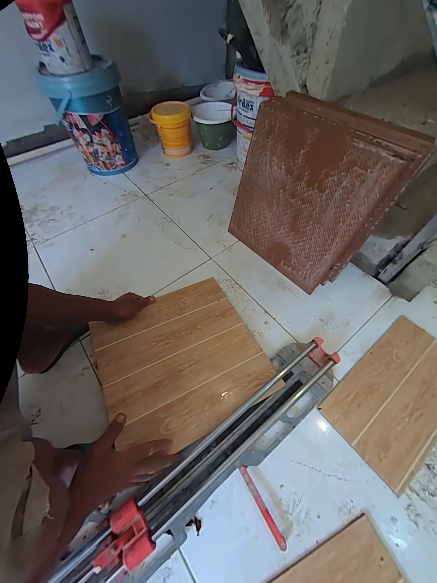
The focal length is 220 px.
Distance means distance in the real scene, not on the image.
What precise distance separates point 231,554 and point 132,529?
19.7 cm

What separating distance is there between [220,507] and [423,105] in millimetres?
1122

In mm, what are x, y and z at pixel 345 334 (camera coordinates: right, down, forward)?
(371, 127, 657)

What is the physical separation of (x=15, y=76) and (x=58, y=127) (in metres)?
0.338

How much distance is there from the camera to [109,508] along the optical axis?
1.513ft

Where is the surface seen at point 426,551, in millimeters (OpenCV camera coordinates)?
(393, 491, 425)

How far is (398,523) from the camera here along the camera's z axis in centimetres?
44.7

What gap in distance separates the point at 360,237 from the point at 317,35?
509 mm

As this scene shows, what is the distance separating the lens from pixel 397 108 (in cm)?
63.7

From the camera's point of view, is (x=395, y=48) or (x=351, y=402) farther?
(x=395, y=48)

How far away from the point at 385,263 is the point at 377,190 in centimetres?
33.2

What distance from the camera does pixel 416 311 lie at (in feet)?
2.250

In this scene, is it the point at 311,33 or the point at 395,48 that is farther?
the point at 395,48

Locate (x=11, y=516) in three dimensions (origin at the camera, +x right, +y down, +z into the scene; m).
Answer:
(-0.162, 0.175, 0.176)

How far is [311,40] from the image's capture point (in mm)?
569

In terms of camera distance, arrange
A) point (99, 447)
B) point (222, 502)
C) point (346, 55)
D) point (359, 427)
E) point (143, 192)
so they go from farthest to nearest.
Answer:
point (143, 192) → point (346, 55) → point (359, 427) → point (222, 502) → point (99, 447)

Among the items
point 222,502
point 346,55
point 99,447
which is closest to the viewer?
point 99,447

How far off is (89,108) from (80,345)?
94.6 cm

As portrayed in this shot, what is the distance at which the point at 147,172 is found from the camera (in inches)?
45.59

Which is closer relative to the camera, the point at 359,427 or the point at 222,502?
the point at 222,502

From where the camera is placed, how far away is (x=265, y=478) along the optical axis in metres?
0.487

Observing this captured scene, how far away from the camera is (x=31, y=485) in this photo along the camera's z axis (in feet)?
0.629

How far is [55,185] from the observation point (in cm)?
112.4
